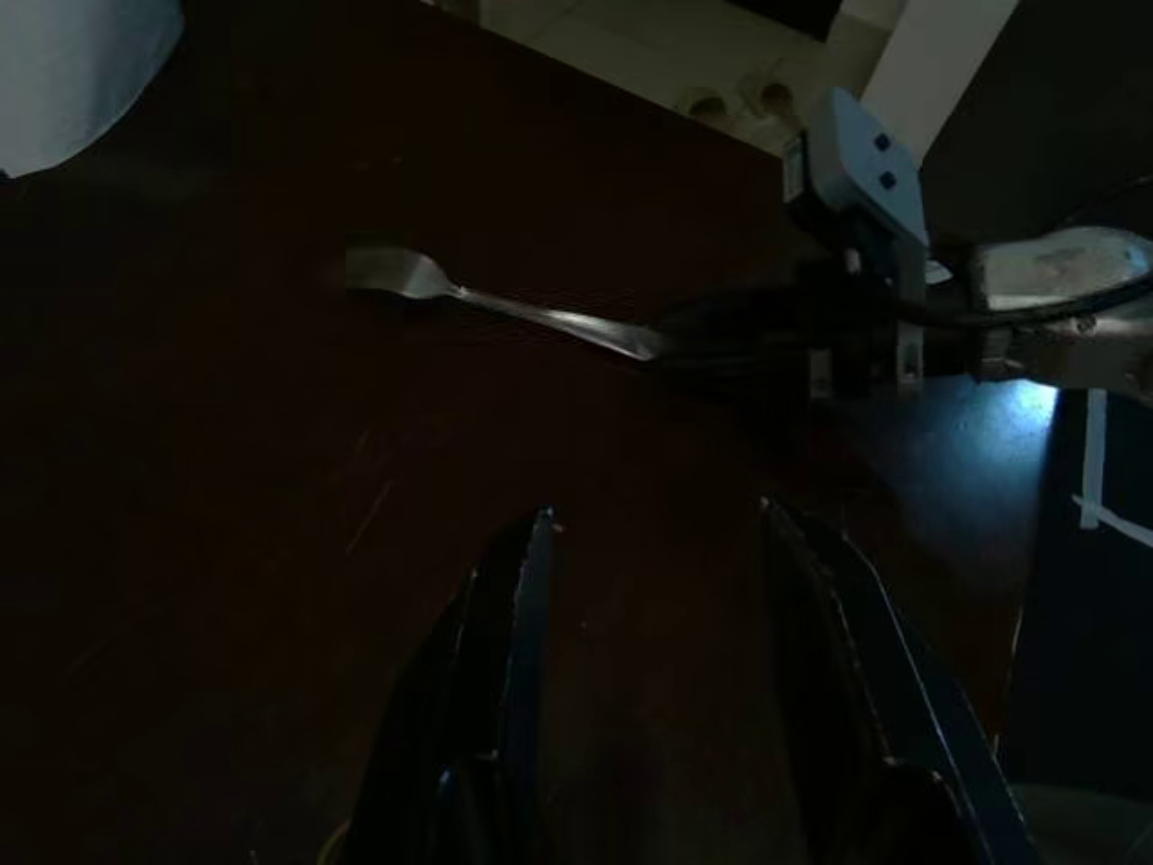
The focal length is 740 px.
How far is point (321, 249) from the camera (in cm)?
34.8
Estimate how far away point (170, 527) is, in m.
0.25
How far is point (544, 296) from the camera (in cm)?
35.0
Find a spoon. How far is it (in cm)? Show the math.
Location: (409, 274)
Edge pixels: (346, 261), (666, 340)
Size in the image = sqrt((666 - 346)^2 + (340 - 261)^2) = 330 px
Real size: about 15.3 cm
Depth = focal length * real size / size in the image = 740 * 15.3 / 330 = 34.3 cm
